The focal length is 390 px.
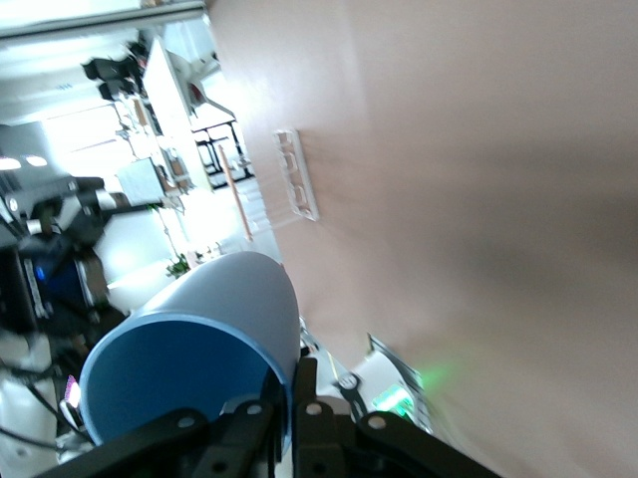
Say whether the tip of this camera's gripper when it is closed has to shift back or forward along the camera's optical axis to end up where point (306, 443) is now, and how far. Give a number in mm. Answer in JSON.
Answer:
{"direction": "back", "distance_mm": 65}

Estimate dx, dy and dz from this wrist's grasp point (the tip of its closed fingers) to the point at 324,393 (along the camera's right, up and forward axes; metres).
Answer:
(0.017, -0.291, 0.715)

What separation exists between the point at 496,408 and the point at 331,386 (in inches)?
14.41

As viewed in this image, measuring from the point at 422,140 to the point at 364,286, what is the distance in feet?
1.464

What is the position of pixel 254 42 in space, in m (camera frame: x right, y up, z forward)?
(-0.161, 0.478, 0.923)

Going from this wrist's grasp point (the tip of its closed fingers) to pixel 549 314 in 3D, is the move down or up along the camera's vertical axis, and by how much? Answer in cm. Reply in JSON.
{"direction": "down", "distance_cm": 3.0}

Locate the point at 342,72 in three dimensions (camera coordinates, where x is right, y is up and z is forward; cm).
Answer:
(3.5, 28.5, 64.9)

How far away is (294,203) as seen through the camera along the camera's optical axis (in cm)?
111.6

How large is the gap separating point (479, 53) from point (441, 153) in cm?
14.0

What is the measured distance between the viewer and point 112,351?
0.155 m

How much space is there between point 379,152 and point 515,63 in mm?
287

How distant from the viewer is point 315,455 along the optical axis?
91 mm

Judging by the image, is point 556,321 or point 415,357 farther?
point 415,357

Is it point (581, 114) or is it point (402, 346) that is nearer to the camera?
point (581, 114)

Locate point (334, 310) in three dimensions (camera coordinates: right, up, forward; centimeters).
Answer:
(3.9, -21.1, 116.9)

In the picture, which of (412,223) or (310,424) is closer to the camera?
(310,424)

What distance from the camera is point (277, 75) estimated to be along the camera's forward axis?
88.1 centimetres

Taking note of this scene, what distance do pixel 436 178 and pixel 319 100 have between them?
1.061 feet

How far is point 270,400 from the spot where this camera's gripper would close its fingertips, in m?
0.039

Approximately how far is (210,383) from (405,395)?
76.0 centimetres

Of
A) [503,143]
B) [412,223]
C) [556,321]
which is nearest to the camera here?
[503,143]

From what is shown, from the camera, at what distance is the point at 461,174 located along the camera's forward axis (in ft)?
1.663

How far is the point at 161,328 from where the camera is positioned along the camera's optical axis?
18.6 cm

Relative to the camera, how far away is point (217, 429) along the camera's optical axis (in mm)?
115

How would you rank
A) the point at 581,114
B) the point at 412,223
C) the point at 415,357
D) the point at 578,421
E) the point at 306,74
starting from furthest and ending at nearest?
the point at 415,357, the point at 306,74, the point at 412,223, the point at 578,421, the point at 581,114

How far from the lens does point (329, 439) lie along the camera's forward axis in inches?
4.02

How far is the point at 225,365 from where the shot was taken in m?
0.203
